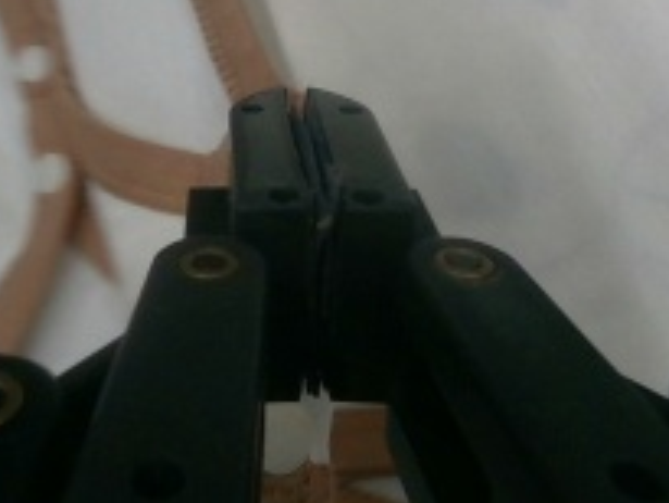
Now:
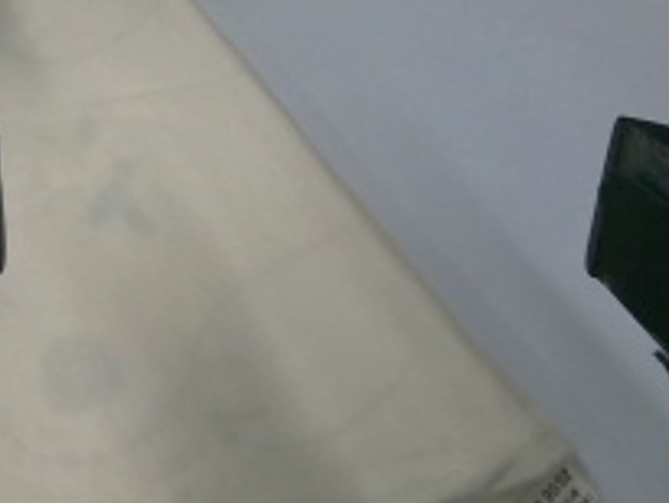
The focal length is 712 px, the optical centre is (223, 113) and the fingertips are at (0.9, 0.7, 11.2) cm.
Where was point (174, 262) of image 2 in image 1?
[593, 53]
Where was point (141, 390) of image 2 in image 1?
[548, 209]
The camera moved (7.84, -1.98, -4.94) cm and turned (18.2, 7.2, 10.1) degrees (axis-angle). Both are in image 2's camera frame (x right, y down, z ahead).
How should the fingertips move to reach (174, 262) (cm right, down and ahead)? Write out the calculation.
Match in image 1: (593, 53)
Lens distortion: small
With the camera's turn undone = (593, 53) rotated by (-18.2, -7.2, -10.1) degrees = (493, 224)
Parallax in x = 493 - 174 = 319 px
Pixels from centre = 493 - 223 = 270 px
Depth = (focal length × move right - pixels from centre × move ahead) / parallax = (712 × 7.84 - 270 × (-4.94)) / 319 = (5582.08 - (-1333.8)) / 319 = 6915.88 / 319 = 21.7 cm
Right of the camera = (x - centre x) × depth / focal length = (174 - 223) × 21.7 / 712 = -1.5 cm
Down from the camera = (y - centre y) × depth / focal length = (262 - 113) × 21.7 / 712 = 4.5 cm
Offset = (right, down, depth) - fingertips = (-1.5, 4.5, 21.7) - (0.9, 0.7, 11.2) = (-2.4, 3.8, 10.5) cm
Between the fingers? no
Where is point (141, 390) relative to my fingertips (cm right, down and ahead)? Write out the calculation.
Match in image 1: (548, 209)
Lens distortion: small
With the camera's turn undone = (548, 209) rotated by (-18.2, -7.2, -10.1) degrees = (499, 390)
Parallax in x = 499 - 141 = 358 px
Pixels from centre = 499 - 223 = 276 px
Depth = (focal length × move right - pixels from centre × move ahead) / parallax = (712 × 7.84 - 276 × (-4.94)) / 358 = (5582.08 - (-1363.44)) / 358 = 6945.52 / 358 = 19.4 cm
Right of the camera = (x - centre x) × depth / focal length = (141 - 223) × 19.4 / 712 = -2.2 cm
Down from the camera = (y - centre y) × depth / focal length = (390 - 113) × 19.4 / 712 = 7.5 cm
Offset = (right, down, depth) - fingertips = (-2.2, 7.5, 19.4) - (0.9, 0.7, 11.2) = (-3.1, 6.8, 8.2) cm
Between the fingers? no
